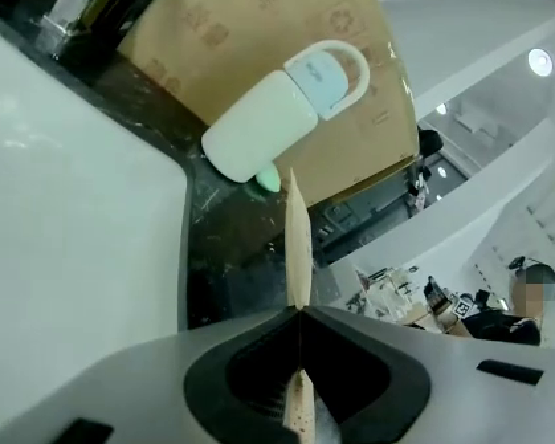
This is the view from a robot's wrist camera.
Give me the direct distance from the point at 333,220 to the point at 399,227. In cm, please.
53.1
I'd like the distance from the camera to the point at 399,227. In cm, please.
123.0
Find the real distance, not the image one, between the point at 179,240 and the point at 217,134. In cm, please.
14.4
Find the real distance, not the image one, between the point at 164,142 and the point at 342,211. In cm, please.
99.5
Need depth of the point at 179,240 from the camera. In cm, please.
15.5
What distance is the point at 217,134 from the camera at, in cm?
23.1
ok so the point at 333,220 and the point at 164,142, which one is further away from the camera in this shot
point at 333,220
Identify the one closer to the camera: the point at 413,115 or the point at 342,211.
point at 413,115
